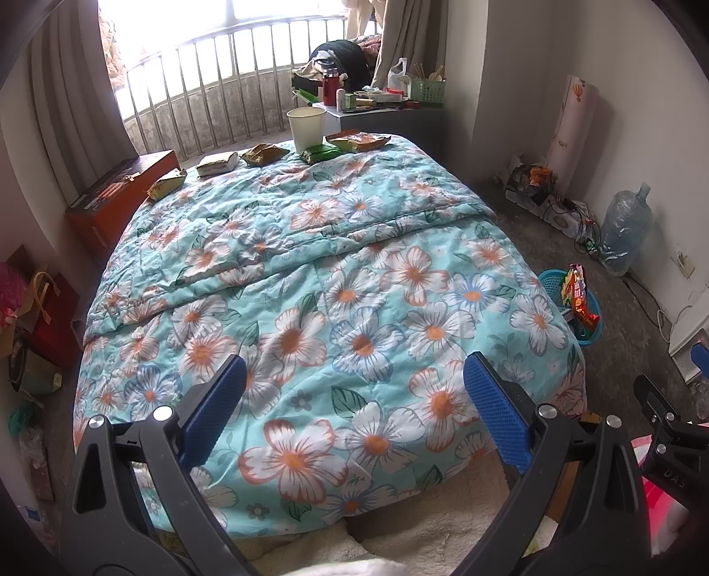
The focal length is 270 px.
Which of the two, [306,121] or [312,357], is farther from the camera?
[306,121]

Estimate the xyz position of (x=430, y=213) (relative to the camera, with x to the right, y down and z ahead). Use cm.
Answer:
(9.6, -8.7, 33.6)

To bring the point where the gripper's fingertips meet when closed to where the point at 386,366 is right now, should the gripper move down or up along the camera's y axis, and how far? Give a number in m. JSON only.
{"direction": "down", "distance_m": 0.035}

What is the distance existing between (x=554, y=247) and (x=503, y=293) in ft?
3.65

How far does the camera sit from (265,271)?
28.7 centimetres

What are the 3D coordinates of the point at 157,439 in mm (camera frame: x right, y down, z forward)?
(-53, 42, 49)

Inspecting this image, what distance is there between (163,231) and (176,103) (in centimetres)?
206.6

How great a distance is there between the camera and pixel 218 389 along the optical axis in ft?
0.27

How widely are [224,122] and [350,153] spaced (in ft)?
6.62

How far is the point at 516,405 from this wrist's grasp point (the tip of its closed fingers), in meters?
0.08

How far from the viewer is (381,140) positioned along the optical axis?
48.1 cm

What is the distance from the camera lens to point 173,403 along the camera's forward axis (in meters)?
0.18

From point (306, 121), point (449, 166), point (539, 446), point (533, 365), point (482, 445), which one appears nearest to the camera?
point (539, 446)

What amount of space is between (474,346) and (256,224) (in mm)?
282

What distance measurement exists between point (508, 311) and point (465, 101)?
132.3cm

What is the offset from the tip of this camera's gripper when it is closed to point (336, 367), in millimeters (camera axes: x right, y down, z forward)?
(-16, 36, 85)

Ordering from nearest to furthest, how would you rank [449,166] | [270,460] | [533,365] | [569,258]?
[270,460], [533,365], [569,258], [449,166]

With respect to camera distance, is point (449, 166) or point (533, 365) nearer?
point (533, 365)

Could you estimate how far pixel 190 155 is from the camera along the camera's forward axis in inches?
71.96

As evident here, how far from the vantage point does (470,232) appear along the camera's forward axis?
1.070 ft

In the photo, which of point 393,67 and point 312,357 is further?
point 393,67

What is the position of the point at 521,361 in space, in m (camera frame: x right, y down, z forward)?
(0.150, 0.073, 0.207)

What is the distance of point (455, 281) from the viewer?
0.899 feet

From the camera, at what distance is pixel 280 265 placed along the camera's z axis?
0.948ft

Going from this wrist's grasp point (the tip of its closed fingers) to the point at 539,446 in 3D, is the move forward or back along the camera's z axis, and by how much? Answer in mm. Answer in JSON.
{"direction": "back", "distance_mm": 80}

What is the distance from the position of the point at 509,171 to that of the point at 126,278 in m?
1.77

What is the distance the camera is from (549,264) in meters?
0.96
